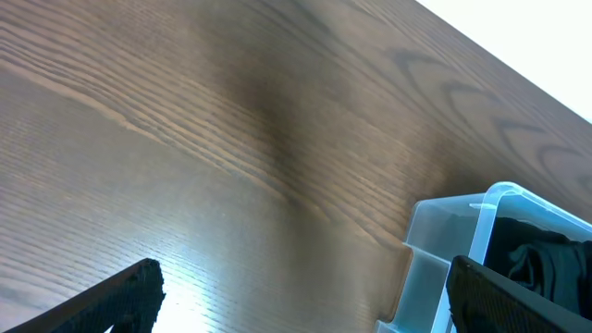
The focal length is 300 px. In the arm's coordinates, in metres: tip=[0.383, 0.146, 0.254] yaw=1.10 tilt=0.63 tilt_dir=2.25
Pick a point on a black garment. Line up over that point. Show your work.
Black garment: pixel (543, 260)
Spot straight below the gripper: (229, 220)
Error right in the image ≈ 0.274 m
Error up in the image ≈ -0.029 m
Image right, in the arm's axes = (cos(yaw), sin(yaw)) = (cos(1.10), sin(1.10)) = (0.454, 0.891)
Image up, in the arm's axes = (-sin(yaw), cos(yaw)) = (-0.891, 0.454)
Move = error right * image right + error up * image up = 0.274 * (0.454, 0.891) + (-0.029) * (-0.891, 0.454) = (0.150, 0.231) m
Target = tip + move = (0.383, 0.146) + (0.150, 0.231) = (0.533, 0.377) m
Distance to move = sqrt(0.150^2 + 0.231^2) = 0.275 m
Lined up before moving (within 0.02 m)? 0.275 >= 0.02, so no
